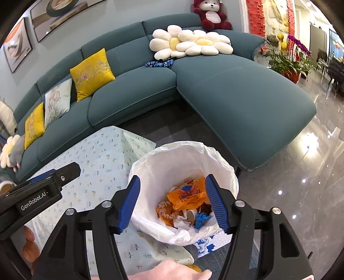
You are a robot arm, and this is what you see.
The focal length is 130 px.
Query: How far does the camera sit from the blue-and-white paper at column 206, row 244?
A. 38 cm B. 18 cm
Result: A. 38 cm
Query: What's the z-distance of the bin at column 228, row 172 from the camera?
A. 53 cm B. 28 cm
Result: B. 28 cm
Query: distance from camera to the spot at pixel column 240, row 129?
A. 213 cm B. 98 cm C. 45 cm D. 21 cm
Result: C. 45 cm
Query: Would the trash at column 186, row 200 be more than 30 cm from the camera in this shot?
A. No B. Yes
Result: B. Yes
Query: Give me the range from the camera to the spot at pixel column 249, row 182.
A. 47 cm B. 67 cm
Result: B. 67 cm
